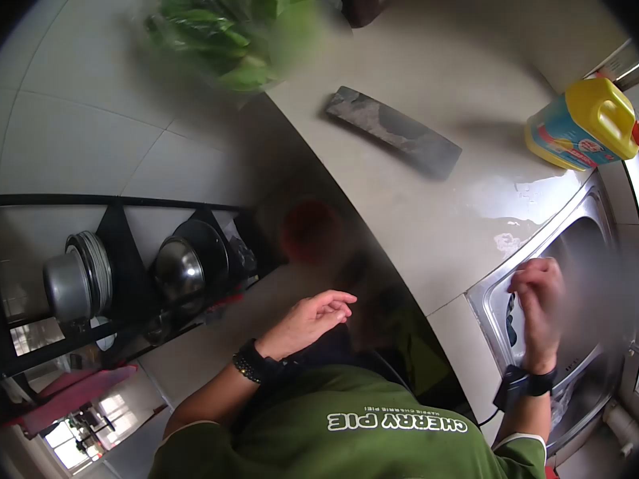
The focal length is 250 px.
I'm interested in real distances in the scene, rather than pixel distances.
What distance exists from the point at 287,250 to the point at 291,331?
0.87 m

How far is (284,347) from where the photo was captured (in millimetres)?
289

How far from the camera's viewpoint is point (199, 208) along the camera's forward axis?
882 mm

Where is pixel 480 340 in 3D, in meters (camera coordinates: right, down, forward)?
(0.271, 0.167, 0.323)

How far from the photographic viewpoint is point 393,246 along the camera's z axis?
1.148 feet

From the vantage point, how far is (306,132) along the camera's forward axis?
0.37m

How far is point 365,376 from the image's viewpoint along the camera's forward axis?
1.094 feet

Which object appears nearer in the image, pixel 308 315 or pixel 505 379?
pixel 505 379

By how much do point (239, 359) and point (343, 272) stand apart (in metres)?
0.88

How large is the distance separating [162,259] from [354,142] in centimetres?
88.2

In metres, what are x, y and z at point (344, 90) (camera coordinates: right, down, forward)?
(0.038, -0.228, 0.324)

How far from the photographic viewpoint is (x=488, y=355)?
318mm

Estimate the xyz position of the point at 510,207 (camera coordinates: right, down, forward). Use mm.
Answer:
(297, -54, 295)

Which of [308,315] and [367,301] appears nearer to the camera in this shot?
[308,315]

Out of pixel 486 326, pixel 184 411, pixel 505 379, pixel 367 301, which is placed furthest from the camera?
pixel 367 301

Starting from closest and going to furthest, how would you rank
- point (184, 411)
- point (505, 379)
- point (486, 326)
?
point (505, 379) → point (184, 411) → point (486, 326)

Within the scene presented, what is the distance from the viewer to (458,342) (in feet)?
1.09

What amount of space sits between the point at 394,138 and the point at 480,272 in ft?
0.79

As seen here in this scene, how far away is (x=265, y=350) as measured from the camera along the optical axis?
0.29m

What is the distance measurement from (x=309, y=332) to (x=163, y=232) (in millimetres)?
933

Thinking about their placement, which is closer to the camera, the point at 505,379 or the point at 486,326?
the point at 505,379

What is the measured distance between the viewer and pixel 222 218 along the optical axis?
1171 mm

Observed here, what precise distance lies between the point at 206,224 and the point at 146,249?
422 millimetres
